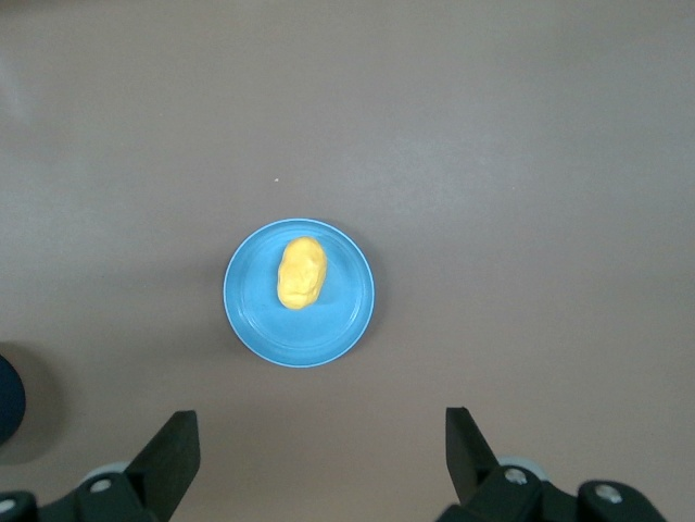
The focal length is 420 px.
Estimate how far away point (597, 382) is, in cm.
58.5
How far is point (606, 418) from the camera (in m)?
0.591
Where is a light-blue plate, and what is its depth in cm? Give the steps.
Pixel: (305, 337)
Opposite edges: (224, 293), (374, 293)
Span in the image = 374 − 224 = 150 px
Real span ≈ 19.7 cm
Distance = focal length × real span / span in the image = 420 × 19.7 / 150 = 55.2 cm
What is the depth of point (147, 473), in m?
0.113
